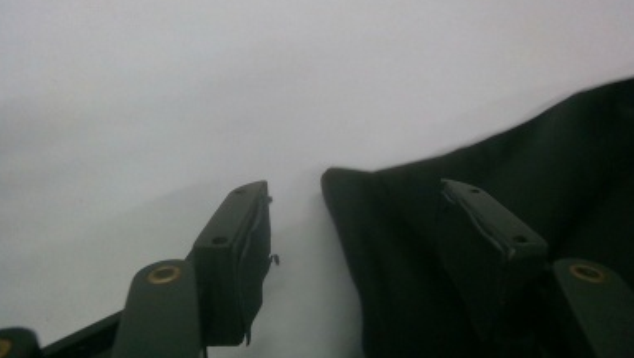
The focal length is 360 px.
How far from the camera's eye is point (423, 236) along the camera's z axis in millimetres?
116

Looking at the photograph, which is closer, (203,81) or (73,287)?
(73,287)

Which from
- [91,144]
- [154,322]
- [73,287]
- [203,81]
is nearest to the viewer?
[154,322]

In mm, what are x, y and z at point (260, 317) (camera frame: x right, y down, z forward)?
(-18, 43, 110)

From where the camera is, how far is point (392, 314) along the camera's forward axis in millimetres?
97

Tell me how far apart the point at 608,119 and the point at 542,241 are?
160 millimetres

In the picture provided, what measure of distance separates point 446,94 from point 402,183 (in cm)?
6.6

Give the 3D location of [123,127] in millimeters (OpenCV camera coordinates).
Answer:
(-72, -19, 133)

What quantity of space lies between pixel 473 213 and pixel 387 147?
0.07m

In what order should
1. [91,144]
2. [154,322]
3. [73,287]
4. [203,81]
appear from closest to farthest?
[154,322]
[73,287]
[91,144]
[203,81]

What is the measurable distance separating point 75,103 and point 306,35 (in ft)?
0.34

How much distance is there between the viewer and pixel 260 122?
14.5 cm

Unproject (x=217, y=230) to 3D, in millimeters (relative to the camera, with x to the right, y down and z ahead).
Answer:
(-21, 11, 74)

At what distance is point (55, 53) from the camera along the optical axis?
0.14 m

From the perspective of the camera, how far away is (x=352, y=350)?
111mm

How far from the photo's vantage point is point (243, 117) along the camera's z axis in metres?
0.14

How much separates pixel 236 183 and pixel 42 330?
7.0cm

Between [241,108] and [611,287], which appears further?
[241,108]

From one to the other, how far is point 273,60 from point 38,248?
113 mm

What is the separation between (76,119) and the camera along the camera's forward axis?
131mm

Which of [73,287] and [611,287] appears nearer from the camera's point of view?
[611,287]

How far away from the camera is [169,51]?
154mm

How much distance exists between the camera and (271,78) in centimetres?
15.7
